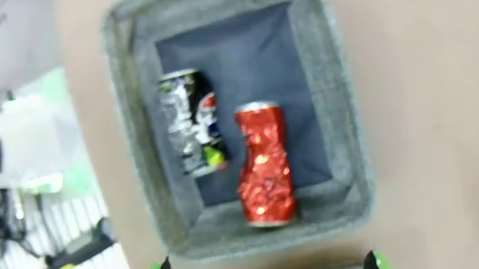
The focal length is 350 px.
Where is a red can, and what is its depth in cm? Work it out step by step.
Location: (265, 190)
Edges: (253, 102), (271, 226)
Size in the image = sqrt((271 - 253)**2 + (226 - 102)**2) = 125 px
Actual size ~ 12.5 cm
Depth = focal length * actual size / size in the image = 350 * 12.5 / 125 = 35.0 cm
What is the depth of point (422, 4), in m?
0.339
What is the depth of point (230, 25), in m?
0.369
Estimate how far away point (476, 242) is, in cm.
37.6
